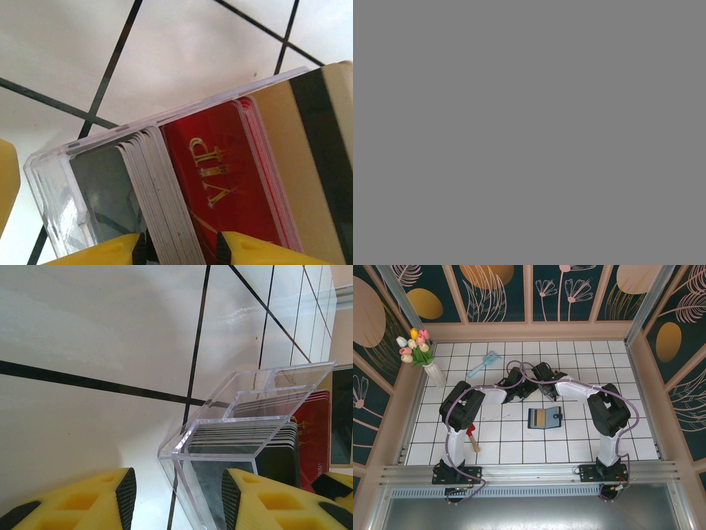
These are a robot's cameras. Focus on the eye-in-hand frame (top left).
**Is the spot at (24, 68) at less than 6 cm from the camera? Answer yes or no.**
no

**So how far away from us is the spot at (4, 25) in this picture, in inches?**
Somewhere near 5.2 in.

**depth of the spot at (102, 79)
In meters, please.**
The camera is 0.146 m from the spot at (102, 79).

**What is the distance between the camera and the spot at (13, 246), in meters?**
Somewhere near 0.123 m.

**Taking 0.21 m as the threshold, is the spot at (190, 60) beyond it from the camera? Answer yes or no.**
no

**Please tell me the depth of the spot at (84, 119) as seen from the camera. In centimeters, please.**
Close to 14.0 cm.

